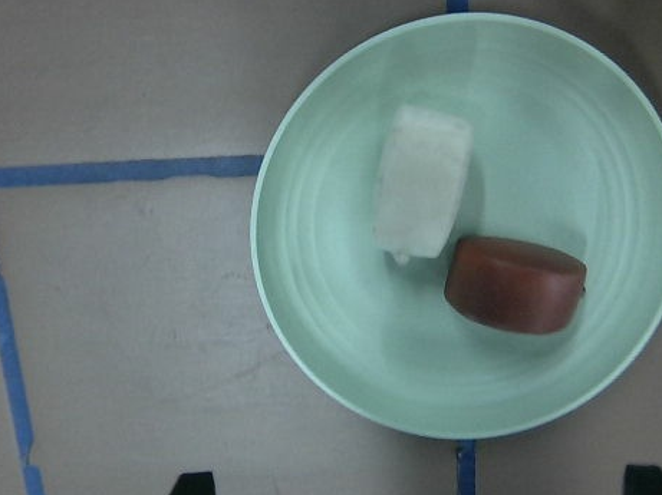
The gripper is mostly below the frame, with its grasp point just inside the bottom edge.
1. Lateral shift needed to align the end effector with the plate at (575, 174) in centimetres?
8.8 cm to the right or so.
2. how far in front of the tool tip is the plate, along the approach
Give it in centimetres.
Approx. 16.9 cm.
3. In the wrist camera, up or down from the end effector centerline, how far is the plate in centimetres?
That's 7.5 cm up, gripper frame.
